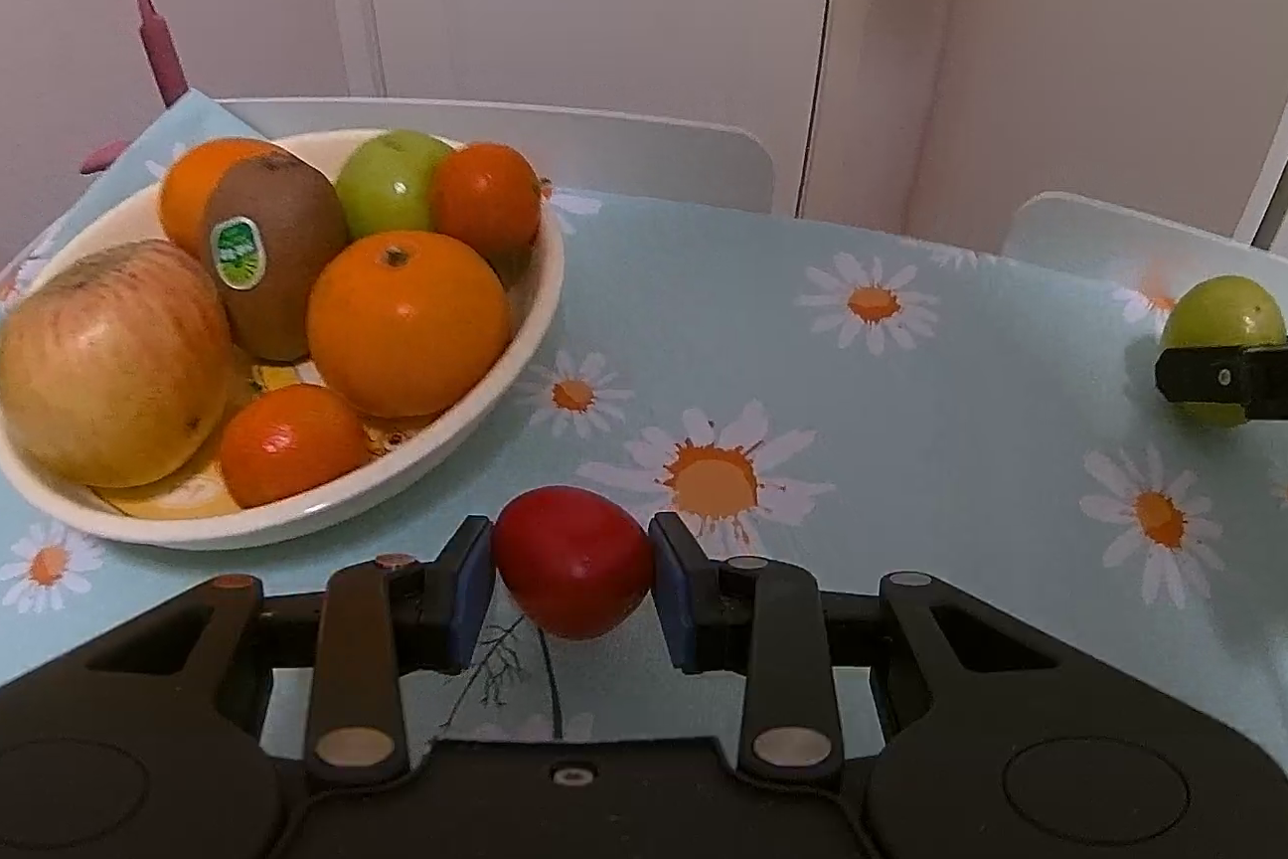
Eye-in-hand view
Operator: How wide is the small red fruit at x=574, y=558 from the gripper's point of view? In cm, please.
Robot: Around 2.7 centimeters
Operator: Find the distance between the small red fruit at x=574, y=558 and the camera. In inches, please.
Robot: Around 5.2 inches
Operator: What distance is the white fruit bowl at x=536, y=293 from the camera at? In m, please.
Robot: Around 0.210 meters
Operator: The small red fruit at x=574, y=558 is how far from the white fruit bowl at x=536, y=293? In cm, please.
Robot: Around 9.7 centimeters
